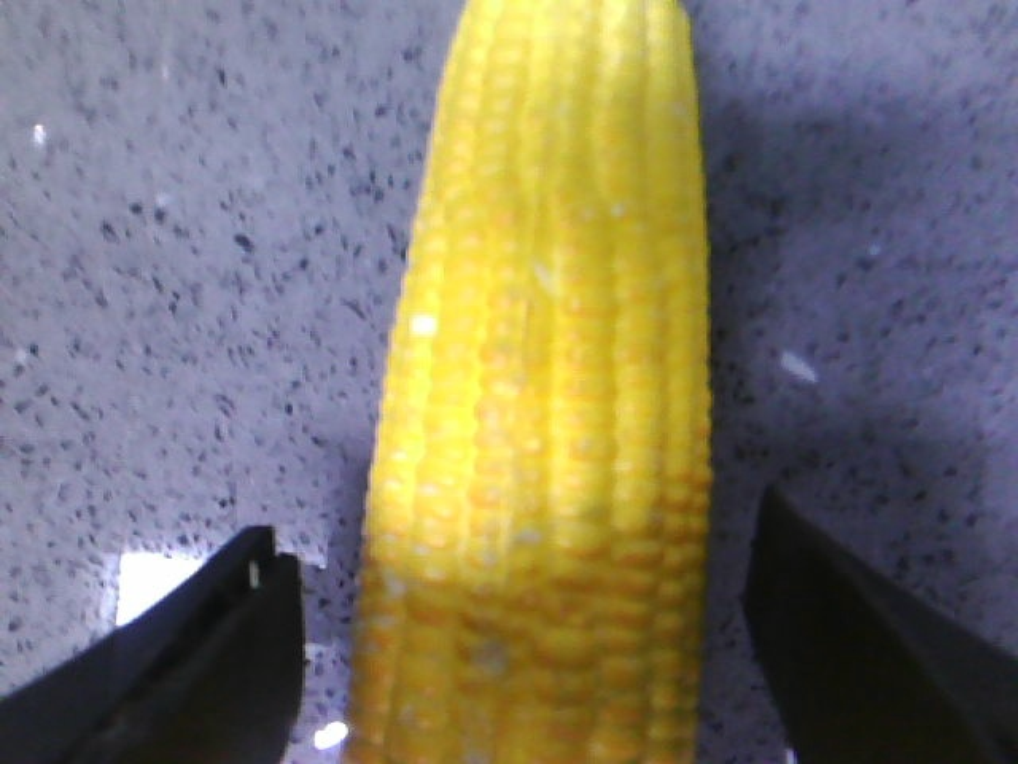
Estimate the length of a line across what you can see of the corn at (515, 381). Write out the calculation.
Real size ≈ 4.7 cm
Edge pixels: (388, 374), (708, 393)
Size in pixels = sqrt((708 - 388)^2 + (393 - 374)^2) = 321 px
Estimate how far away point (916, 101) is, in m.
0.152
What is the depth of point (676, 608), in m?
0.104
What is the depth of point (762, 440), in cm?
14.8
